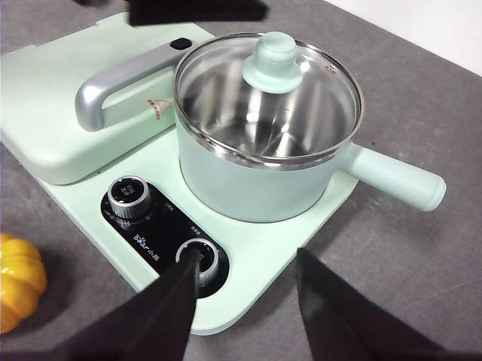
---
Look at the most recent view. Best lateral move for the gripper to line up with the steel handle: left.
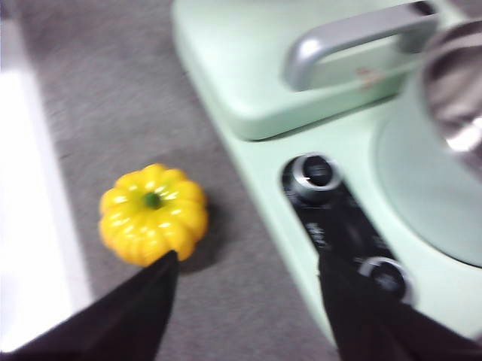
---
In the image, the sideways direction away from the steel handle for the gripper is left.
